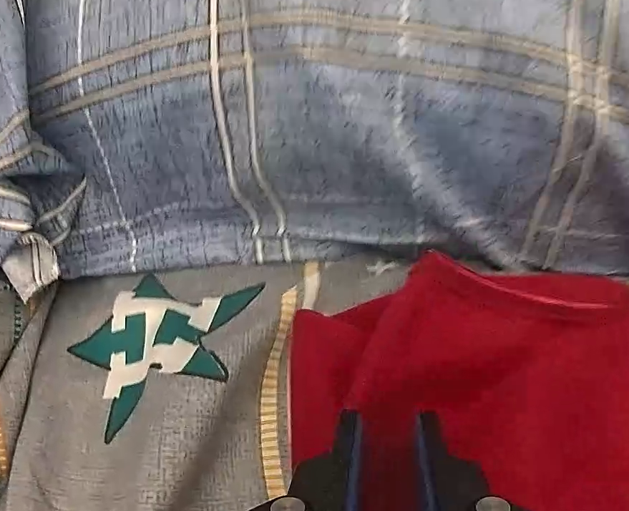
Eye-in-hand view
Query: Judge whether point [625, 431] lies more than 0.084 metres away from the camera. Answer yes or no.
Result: yes
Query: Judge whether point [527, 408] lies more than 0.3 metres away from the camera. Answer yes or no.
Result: no
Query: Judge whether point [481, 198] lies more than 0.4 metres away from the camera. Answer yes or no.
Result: no
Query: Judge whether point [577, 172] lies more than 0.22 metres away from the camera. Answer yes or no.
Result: no
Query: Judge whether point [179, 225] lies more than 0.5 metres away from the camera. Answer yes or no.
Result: no
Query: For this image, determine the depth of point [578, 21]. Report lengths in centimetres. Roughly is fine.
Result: Roughly 14 centimetres.
